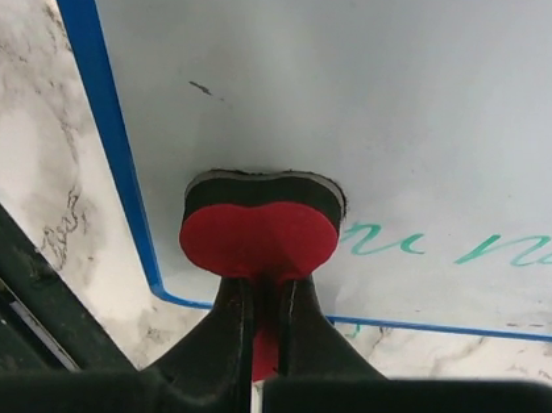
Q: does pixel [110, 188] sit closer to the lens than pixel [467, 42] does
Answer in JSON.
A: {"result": false}
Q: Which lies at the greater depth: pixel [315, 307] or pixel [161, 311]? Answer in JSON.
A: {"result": "pixel [161, 311]"}
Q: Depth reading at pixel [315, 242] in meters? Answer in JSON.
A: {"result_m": 0.120}
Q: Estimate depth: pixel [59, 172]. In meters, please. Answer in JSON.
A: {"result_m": 0.226}
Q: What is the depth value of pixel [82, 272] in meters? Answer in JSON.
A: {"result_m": 0.243}
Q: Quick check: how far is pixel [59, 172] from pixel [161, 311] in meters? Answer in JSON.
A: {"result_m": 0.080}
